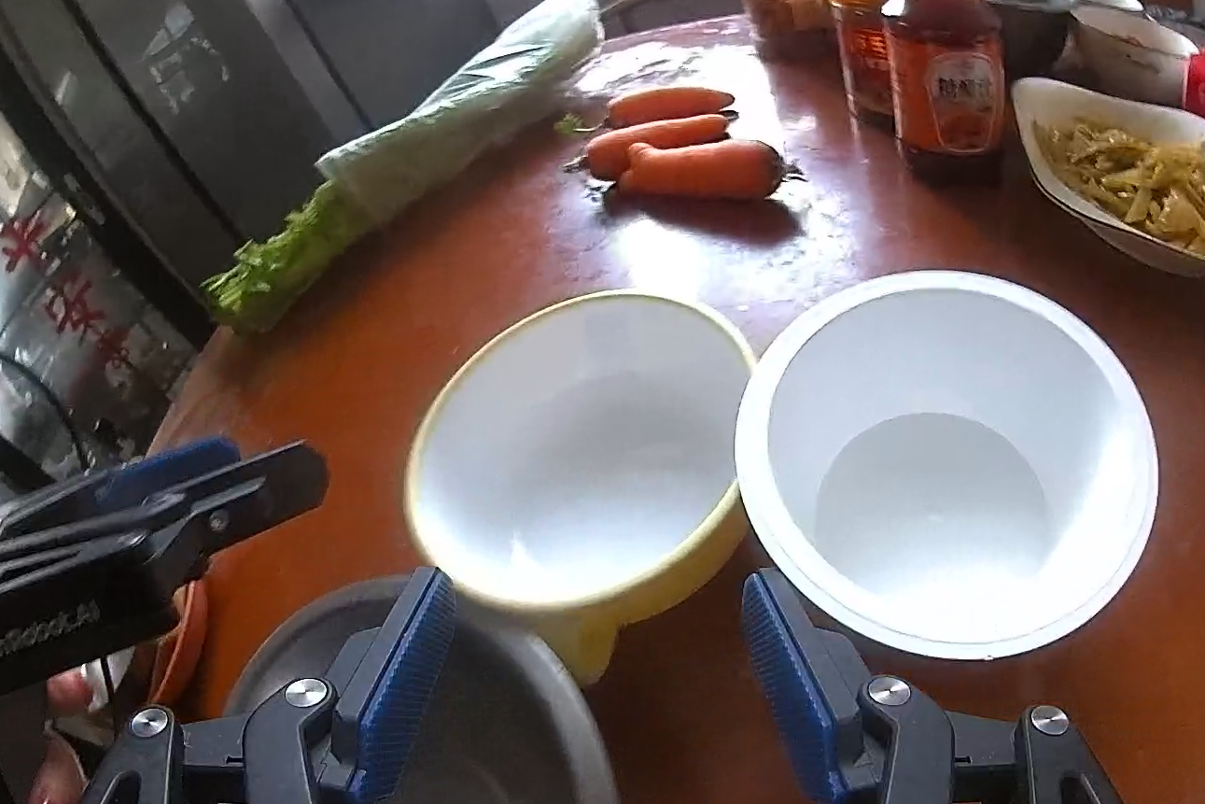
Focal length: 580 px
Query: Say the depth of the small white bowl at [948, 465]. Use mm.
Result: 157 mm
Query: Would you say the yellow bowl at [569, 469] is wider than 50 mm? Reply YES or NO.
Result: YES
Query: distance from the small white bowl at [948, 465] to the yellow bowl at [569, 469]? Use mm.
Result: 129 mm
